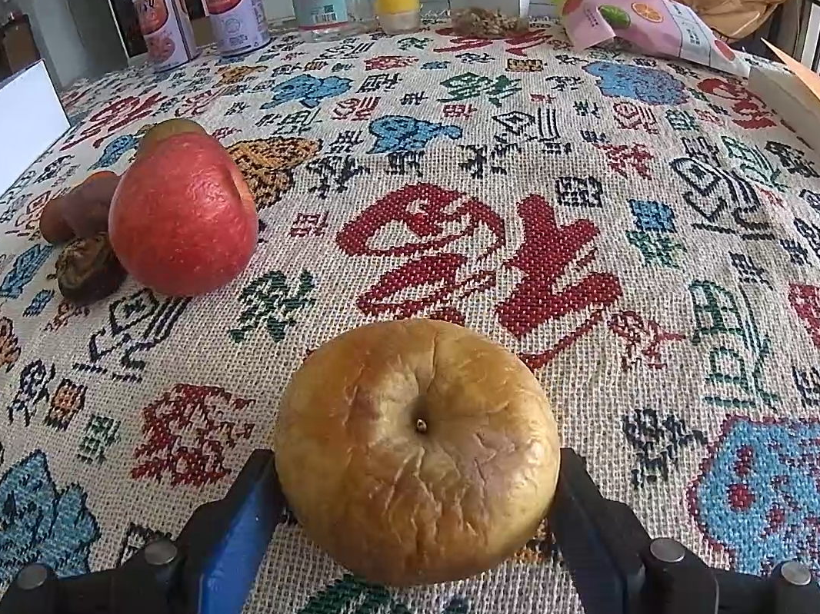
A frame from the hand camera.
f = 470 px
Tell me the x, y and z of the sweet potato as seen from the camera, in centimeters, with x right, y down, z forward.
(-18.7, -7.3, 21.3)

